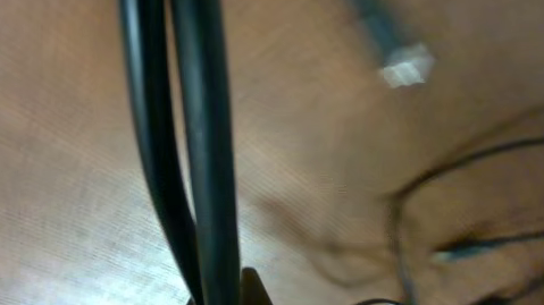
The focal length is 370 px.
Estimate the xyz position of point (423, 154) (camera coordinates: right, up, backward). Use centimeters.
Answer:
(7.3, -0.1, -18.5)

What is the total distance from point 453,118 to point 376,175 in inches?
1.71

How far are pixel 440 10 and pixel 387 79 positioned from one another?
0.031 m

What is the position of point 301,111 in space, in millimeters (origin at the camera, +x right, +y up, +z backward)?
(12, 17, -151)

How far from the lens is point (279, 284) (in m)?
0.204

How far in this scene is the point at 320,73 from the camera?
0.476 feet

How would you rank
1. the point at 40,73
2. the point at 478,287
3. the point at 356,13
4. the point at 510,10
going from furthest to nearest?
the point at 478,287 → the point at 510,10 → the point at 356,13 → the point at 40,73

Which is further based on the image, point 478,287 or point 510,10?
point 478,287

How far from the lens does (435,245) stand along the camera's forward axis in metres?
0.228

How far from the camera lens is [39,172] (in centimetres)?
12.9

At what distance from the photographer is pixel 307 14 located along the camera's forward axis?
13.2 cm

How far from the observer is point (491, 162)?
0.204m

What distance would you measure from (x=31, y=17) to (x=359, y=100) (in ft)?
0.400

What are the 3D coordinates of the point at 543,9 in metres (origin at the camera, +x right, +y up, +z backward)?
(0.112, 0.059, -0.163)

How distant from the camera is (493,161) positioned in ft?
0.668

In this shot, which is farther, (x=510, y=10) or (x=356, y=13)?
(x=510, y=10)

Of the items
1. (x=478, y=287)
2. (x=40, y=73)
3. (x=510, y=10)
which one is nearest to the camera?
(x=40, y=73)

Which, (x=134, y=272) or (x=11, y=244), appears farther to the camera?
(x=134, y=272)

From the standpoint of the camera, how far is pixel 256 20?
0.417 feet

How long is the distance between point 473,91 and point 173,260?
158 millimetres

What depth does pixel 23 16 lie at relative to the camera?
4.09 inches

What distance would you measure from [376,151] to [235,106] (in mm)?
73
